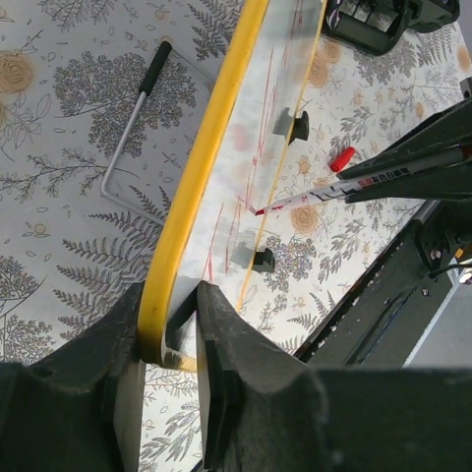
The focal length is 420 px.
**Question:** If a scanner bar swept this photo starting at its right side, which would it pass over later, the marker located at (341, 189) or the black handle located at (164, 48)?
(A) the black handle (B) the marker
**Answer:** (A) the black handle

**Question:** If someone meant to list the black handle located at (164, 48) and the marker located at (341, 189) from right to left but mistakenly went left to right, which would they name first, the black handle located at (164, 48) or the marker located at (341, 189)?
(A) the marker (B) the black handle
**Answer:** (B) the black handle

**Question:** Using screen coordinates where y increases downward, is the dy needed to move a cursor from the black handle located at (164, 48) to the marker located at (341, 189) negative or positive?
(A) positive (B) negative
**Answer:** (A) positive

